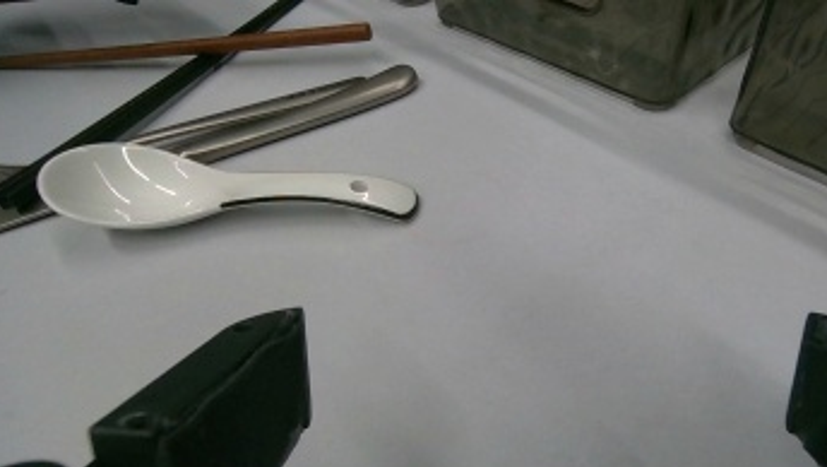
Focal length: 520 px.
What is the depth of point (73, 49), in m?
0.303
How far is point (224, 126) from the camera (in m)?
0.228
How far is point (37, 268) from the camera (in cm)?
18.8
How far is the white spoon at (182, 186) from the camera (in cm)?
18.1
